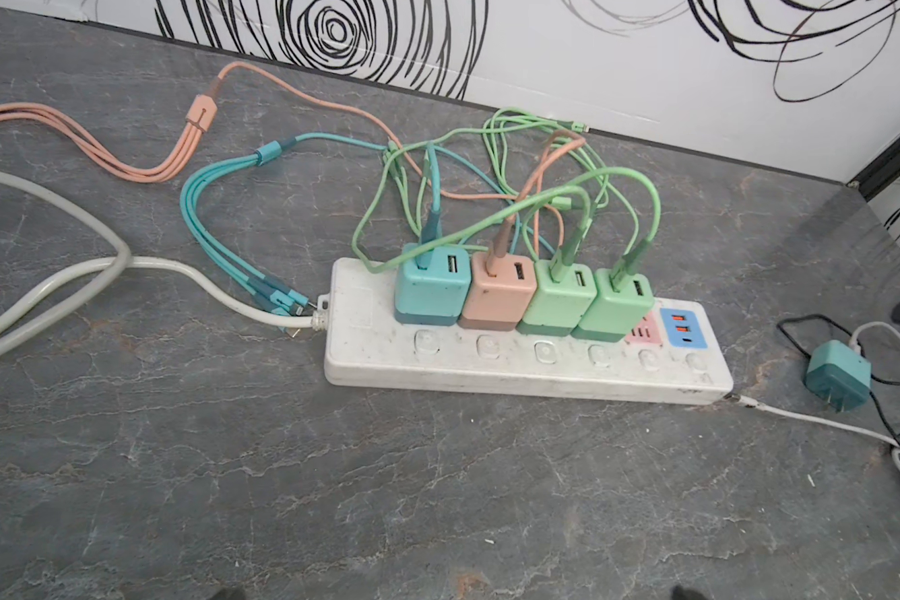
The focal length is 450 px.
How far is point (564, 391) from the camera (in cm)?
32.1
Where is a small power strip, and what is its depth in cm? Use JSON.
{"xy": [663, 365], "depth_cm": 33.4}
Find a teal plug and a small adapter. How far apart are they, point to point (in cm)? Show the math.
Teal plug: pixel (838, 376), depth: about 39.2 cm
Small adapter: pixel (622, 303), depth: about 29.1 cm
Difference in the image plane: about 23.0 cm
Depth difference = 39.2 - 29.1 = 10.1 cm
Straight-line distance = sqrt(difference in the image plane^2 + depth difference^2) = sqrt(23.0^2 + 10.1^2) = 25.1 cm
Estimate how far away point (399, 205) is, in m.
0.39
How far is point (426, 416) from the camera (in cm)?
29.7
